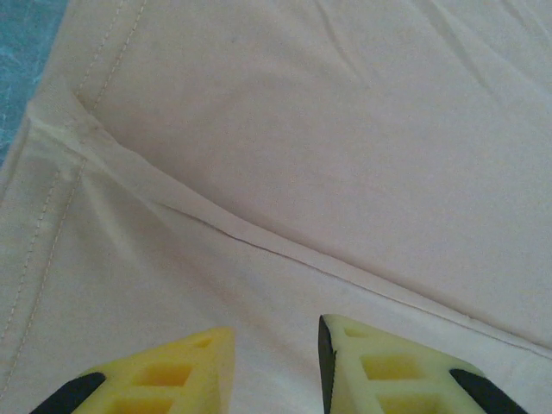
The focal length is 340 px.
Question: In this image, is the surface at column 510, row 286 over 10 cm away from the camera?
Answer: yes

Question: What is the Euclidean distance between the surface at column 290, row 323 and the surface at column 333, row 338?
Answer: 8.1 cm

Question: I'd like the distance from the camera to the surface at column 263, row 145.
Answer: 13.5 cm

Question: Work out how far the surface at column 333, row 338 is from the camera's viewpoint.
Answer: 7.5 cm

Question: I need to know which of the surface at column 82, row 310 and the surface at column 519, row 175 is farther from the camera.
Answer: the surface at column 519, row 175

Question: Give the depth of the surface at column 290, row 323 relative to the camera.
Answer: 15.2 cm

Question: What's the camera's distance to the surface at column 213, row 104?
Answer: 12.7 cm

